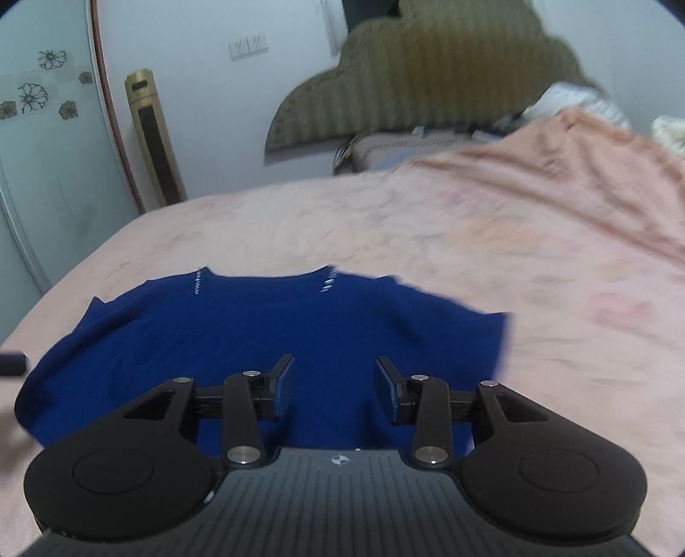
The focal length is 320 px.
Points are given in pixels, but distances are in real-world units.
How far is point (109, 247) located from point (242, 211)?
35.7 centimetres

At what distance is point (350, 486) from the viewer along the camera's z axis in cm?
4.8

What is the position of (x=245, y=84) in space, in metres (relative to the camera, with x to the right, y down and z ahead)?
(-0.436, -0.921, 1.183)

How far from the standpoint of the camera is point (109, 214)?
1.165m

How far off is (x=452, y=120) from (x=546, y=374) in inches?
58.03

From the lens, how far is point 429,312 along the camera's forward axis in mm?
268

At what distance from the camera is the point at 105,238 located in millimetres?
1127

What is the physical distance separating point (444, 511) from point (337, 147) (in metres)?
1.511

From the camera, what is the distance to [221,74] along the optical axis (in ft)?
3.734

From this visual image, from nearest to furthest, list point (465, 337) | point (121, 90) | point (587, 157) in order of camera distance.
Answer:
1. point (465, 337)
2. point (587, 157)
3. point (121, 90)

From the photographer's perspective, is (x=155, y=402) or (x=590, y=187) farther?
(x=590, y=187)

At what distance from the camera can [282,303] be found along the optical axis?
31.6cm

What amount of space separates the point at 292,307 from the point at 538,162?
535 millimetres

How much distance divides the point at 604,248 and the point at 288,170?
138.4cm

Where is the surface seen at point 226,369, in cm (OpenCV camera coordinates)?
(-9.6, 7.0, 24.6)

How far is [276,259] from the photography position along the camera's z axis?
0.403 meters

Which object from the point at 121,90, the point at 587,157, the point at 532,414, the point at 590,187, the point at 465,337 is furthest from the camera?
the point at 121,90

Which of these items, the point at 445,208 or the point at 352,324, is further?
the point at 445,208

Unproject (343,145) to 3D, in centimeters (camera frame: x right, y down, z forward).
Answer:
(1.2, -64.1, 135.0)

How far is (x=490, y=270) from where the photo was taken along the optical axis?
0.303 metres

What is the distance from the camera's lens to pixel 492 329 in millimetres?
226

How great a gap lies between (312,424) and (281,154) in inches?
55.76

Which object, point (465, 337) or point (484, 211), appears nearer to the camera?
point (465, 337)
